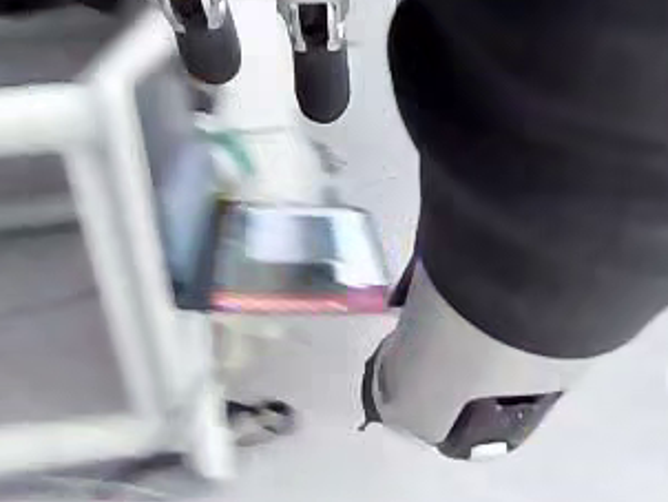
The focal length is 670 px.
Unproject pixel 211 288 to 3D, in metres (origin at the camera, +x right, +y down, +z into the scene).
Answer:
(-0.123, 0.038, 0.706)

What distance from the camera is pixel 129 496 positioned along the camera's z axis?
80.6cm

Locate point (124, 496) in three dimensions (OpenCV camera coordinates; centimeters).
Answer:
(-23.1, 27.4, 80.7)

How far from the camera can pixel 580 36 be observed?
7.3 cm

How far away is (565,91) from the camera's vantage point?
0.079 metres

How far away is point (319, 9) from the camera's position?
18.3 cm

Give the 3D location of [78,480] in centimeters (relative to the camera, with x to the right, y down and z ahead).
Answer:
(-28.5, 25.8, 81.6)

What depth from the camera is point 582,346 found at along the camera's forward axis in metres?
0.127

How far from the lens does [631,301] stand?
116 mm

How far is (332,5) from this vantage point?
0.182 metres

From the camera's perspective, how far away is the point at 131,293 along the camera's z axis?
2.256 feet

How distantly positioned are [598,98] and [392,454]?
2.561 feet

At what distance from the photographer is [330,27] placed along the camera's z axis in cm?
21.4
